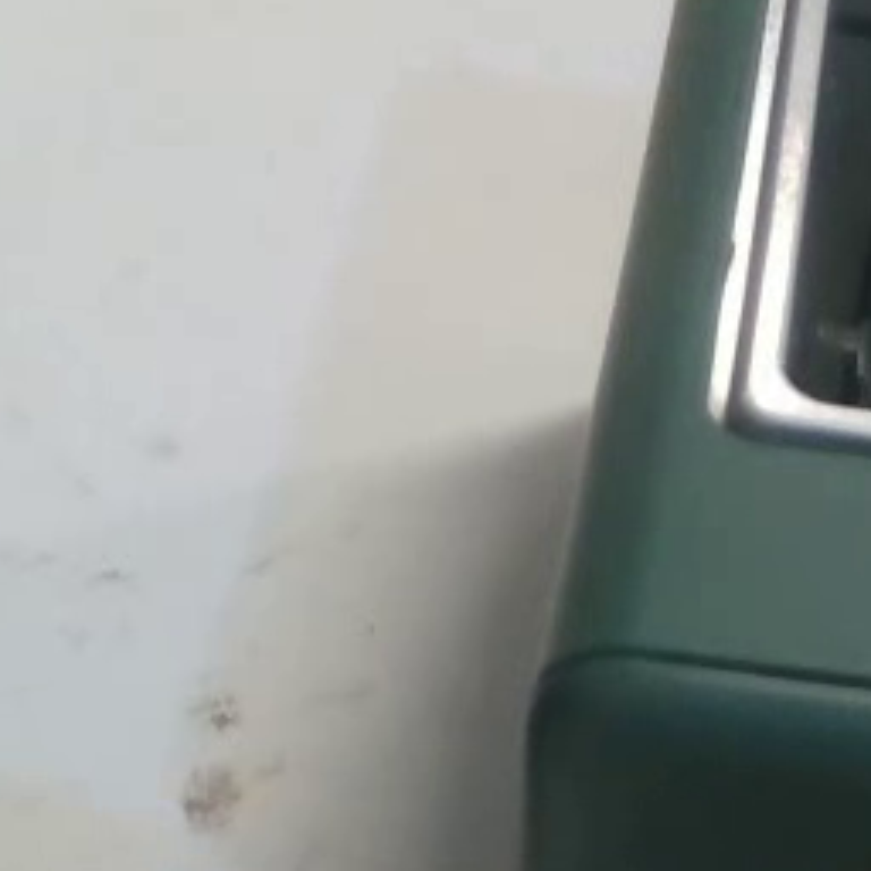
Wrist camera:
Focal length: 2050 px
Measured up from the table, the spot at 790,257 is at 15.7 cm.
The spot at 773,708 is 15.4 cm above the table.
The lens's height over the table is 32.3 cm.
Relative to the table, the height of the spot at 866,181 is 9.6 cm.
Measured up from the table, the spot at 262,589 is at 0.0 cm.
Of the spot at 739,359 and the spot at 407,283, the spot at 407,283 is lower.
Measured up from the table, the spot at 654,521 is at 15.7 cm.
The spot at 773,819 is 14.0 cm above the table.
